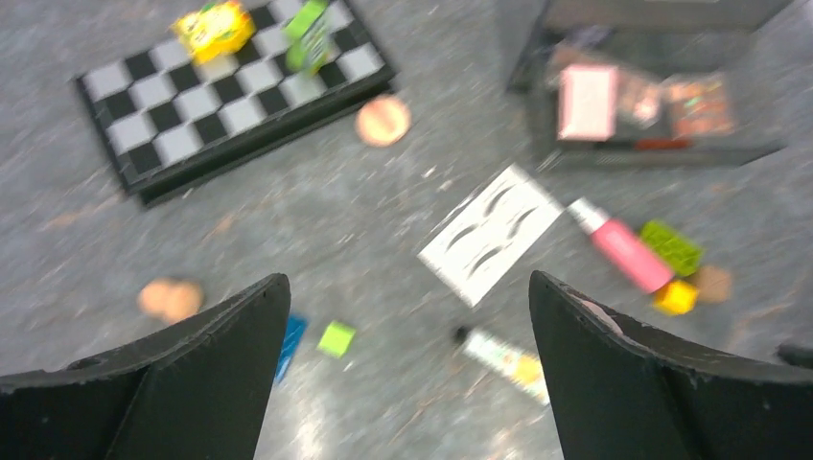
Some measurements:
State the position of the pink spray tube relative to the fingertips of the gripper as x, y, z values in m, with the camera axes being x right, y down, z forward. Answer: (0.219, -0.007, 0.290)
